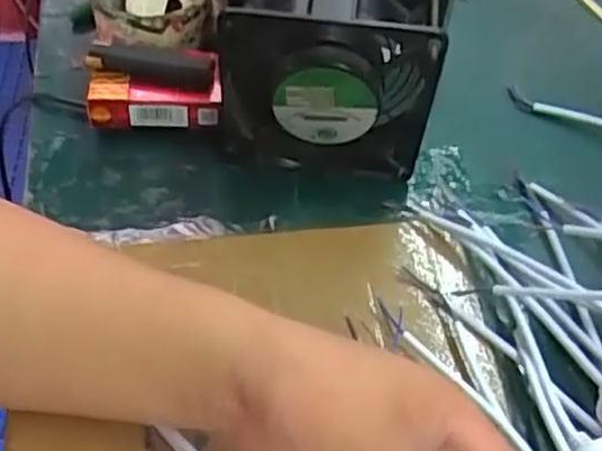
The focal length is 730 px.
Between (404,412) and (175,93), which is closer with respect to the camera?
(404,412)

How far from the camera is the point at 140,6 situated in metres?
0.48

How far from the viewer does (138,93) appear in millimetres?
467

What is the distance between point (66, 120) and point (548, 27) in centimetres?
36.1

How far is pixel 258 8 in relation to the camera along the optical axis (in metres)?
0.39

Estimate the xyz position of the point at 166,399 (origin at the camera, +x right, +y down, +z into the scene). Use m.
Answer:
(-0.058, 0.075, 0.308)

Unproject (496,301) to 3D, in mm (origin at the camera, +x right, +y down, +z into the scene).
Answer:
(111, 43, 418)

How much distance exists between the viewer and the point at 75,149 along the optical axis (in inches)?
18.57

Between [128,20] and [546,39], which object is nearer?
[128,20]

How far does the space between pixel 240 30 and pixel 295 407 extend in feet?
0.71

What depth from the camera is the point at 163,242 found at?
1.436 feet

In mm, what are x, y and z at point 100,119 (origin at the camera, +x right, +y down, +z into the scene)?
(-128, -67, 465)

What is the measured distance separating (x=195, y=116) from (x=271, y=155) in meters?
0.05

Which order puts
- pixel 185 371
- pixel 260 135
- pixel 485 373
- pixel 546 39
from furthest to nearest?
1. pixel 546 39
2. pixel 260 135
3. pixel 485 373
4. pixel 185 371

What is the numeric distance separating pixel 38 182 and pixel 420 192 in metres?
0.24

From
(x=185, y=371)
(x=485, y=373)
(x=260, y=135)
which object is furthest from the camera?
(x=260, y=135)

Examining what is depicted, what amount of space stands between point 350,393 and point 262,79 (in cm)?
22.7

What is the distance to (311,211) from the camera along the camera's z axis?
478mm

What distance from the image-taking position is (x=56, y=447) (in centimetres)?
35.9

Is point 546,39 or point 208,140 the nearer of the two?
point 208,140

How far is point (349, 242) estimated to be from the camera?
44.4cm

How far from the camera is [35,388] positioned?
0.34 meters

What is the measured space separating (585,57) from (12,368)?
18.70 inches
